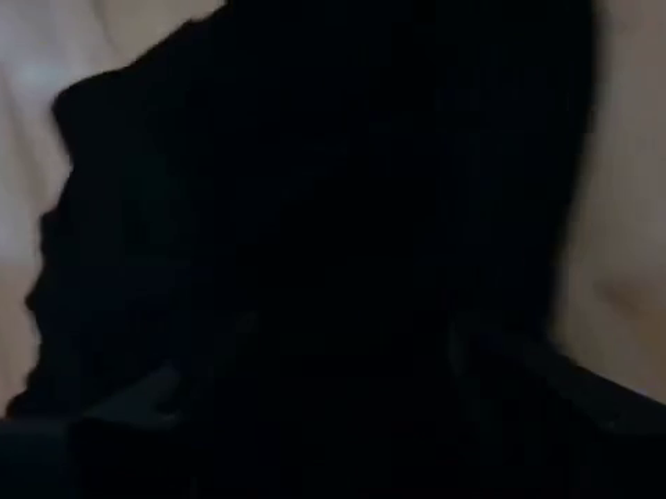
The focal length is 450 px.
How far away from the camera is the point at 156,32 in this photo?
0.339m

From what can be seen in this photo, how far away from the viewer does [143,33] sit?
0.345m

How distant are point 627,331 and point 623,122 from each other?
0.088 meters

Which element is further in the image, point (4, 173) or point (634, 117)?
point (4, 173)

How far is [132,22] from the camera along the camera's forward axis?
35.3cm

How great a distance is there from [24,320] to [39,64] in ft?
0.765

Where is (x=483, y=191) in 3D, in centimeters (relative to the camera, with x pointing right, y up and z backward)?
(6.9, 2.6, -20.7)

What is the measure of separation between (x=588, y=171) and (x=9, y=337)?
43.4 cm

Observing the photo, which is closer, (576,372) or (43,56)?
(576,372)

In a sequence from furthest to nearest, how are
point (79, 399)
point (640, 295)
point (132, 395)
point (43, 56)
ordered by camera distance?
point (43, 56), point (79, 399), point (640, 295), point (132, 395)

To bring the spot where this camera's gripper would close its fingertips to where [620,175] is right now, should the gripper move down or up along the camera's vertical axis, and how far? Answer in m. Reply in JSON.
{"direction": "up", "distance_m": 0.051}

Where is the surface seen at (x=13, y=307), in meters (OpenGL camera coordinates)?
(-0.271, -0.049, -0.373)

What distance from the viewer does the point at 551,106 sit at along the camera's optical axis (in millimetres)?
203

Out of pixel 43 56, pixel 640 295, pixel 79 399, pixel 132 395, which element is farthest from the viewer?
pixel 43 56

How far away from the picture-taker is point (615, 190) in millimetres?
190

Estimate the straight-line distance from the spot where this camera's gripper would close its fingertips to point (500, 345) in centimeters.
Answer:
3.3

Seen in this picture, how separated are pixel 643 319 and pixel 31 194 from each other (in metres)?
0.443

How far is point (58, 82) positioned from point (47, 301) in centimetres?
19.6

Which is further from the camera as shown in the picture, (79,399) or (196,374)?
(79,399)

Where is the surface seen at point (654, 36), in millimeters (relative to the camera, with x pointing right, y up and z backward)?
(137, 91, -192)

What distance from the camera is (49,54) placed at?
1.315ft

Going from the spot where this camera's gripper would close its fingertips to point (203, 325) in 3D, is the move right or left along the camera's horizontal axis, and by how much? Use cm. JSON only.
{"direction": "left", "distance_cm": 8.4}

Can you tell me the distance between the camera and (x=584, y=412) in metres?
0.061

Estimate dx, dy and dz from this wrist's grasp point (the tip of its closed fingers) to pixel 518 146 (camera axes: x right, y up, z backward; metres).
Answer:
(0.075, 0.067, -0.096)

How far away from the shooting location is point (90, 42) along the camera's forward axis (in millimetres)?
375

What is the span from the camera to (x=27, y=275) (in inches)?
14.56

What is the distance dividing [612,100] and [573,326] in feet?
0.326
